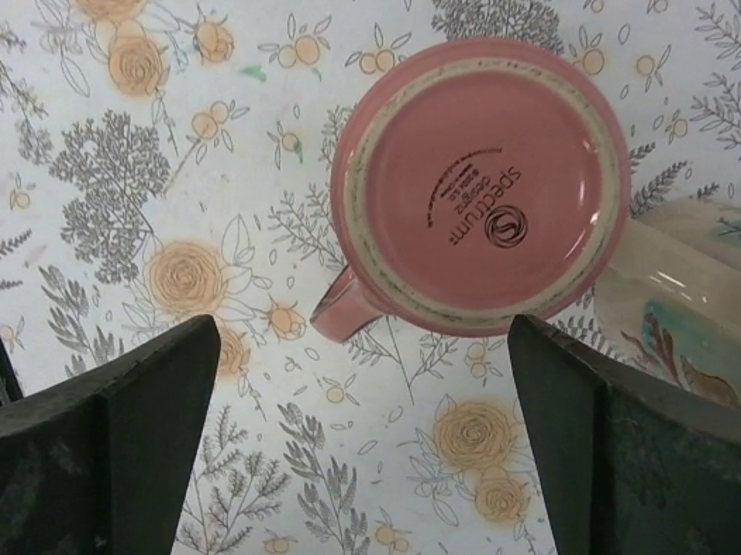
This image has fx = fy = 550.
Q1. Check whether the width of the pink mug is under 10 centimetres.
A1. yes

Q2. For this image, determine the depth of the pink mug. (Unit: centimeters)
A2. 15.4

